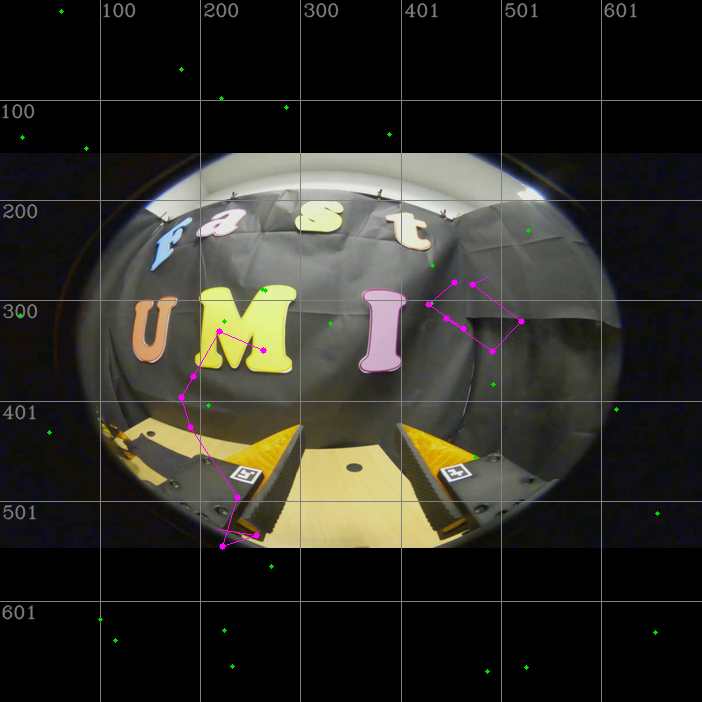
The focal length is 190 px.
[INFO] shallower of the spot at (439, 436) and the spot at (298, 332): the spot at (298, 332)
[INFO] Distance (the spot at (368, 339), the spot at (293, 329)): 25cm
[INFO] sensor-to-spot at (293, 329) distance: 54cm
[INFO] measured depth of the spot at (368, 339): 59cm
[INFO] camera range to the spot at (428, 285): 65cm
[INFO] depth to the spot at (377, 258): 62cm
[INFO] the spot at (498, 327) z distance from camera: 60cm
